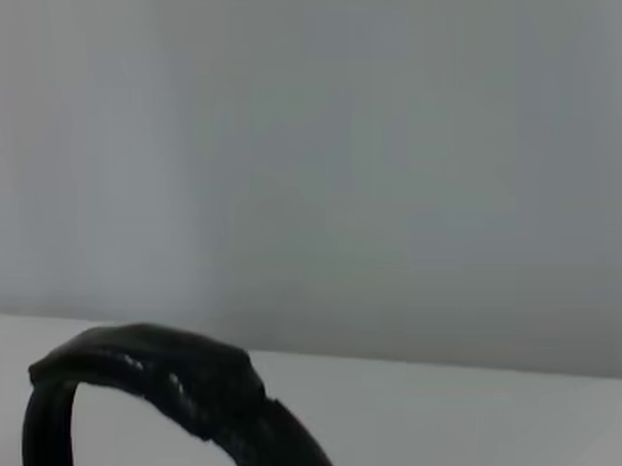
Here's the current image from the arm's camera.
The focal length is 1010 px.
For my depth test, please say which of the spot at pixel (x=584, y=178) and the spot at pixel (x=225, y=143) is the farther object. spot at pixel (x=225, y=143)
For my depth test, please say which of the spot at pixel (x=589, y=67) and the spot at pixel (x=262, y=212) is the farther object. spot at pixel (x=262, y=212)
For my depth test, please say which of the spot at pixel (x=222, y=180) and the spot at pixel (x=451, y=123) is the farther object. spot at pixel (x=222, y=180)
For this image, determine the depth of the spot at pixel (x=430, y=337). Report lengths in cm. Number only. 57.6
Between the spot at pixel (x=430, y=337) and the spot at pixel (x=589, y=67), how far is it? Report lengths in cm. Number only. 18.3
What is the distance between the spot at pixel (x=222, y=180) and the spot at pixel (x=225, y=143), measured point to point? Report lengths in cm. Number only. 2.5
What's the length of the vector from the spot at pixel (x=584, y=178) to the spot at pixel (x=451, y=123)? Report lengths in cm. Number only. 7.3
